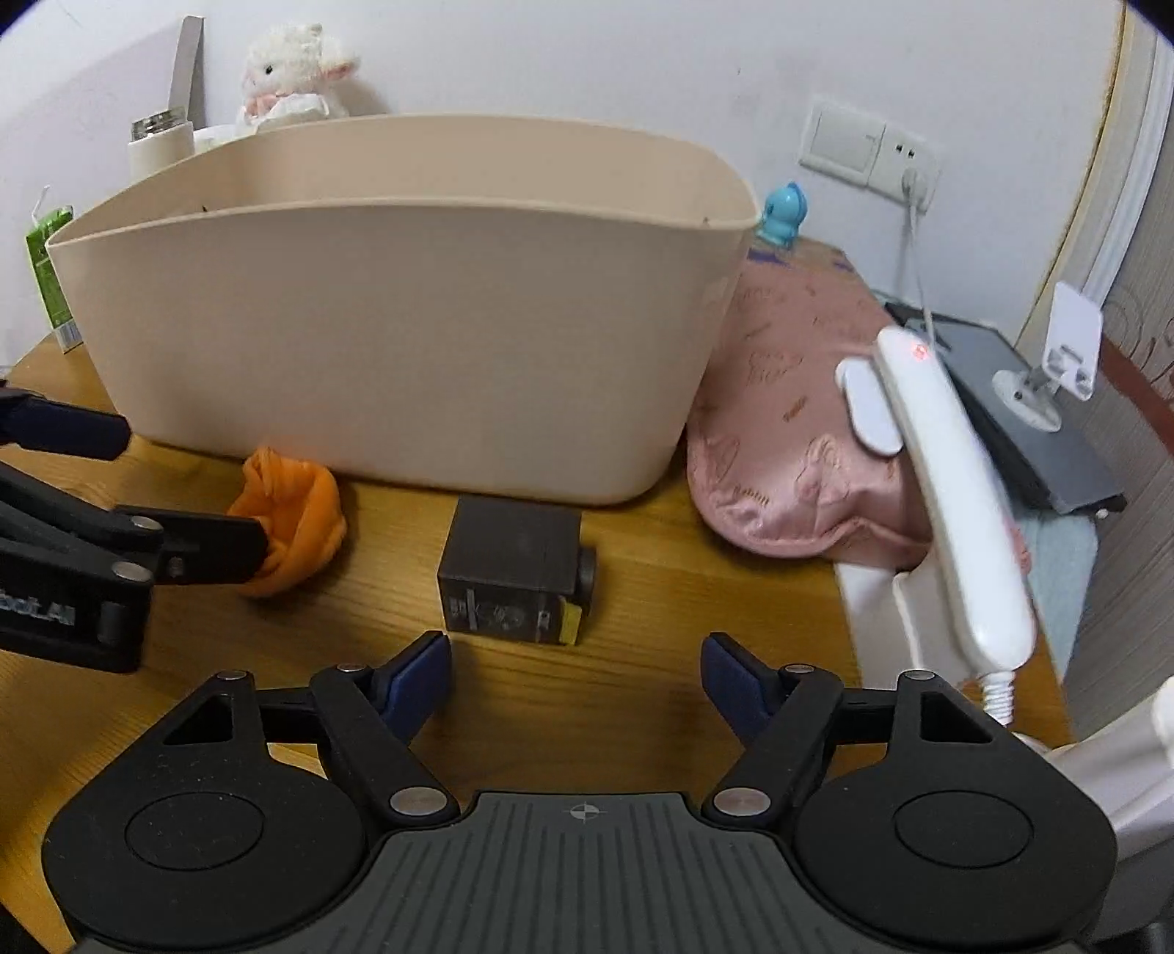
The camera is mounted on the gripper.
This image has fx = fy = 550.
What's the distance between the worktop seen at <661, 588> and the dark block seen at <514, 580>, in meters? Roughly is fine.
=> Straight line: 0.06 meters.
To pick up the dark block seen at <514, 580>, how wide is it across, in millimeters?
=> 46 millimeters or so.
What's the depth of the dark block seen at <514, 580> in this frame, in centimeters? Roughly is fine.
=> Its depth is about 15 centimeters.
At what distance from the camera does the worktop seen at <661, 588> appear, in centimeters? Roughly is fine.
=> I'd say 20 centimeters.
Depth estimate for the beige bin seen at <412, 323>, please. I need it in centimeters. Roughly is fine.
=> Around 14 centimeters.
